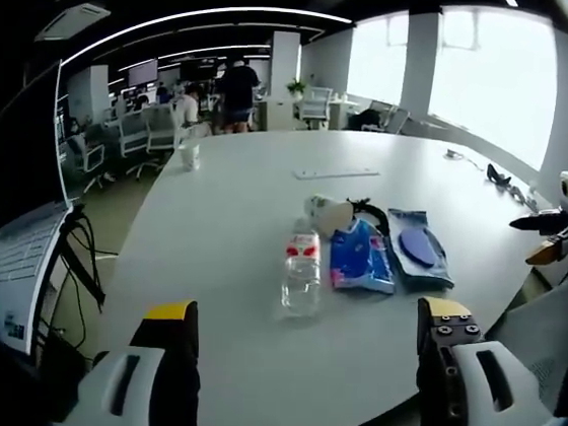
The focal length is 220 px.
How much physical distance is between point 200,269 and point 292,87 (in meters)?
3.71

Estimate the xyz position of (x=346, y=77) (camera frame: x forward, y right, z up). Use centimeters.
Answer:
(379.1, 127.7, 289.9)

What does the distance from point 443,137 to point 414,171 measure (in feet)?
6.53

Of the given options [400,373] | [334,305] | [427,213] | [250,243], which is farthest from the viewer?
[427,213]

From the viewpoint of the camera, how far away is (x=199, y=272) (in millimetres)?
324

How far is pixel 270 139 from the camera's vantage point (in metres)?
0.95

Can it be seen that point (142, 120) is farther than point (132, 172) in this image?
No

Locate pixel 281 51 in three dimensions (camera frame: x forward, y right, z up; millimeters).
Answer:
(4367, -156, 4129)

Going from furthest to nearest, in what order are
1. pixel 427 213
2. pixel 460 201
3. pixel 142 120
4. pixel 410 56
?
1. pixel 410 56
2. pixel 142 120
3. pixel 460 201
4. pixel 427 213

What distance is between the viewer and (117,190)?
211.9 centimetres

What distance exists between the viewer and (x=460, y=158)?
1.00 metres

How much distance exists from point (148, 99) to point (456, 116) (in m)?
3.93

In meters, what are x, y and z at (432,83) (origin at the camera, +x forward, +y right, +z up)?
(1.943, 1.921, 1.725)

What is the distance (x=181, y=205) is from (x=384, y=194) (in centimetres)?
53.7

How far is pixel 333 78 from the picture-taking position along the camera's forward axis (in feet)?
13.95

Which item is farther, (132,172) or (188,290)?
(132,172)

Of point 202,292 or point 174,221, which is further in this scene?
point 174,221

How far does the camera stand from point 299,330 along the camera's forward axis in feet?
0.81

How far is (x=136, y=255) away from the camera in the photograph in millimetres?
343

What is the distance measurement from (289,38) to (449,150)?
5273 mm

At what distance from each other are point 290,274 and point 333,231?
0.15 m

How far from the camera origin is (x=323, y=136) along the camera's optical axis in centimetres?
102.4

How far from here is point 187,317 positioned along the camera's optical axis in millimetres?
88
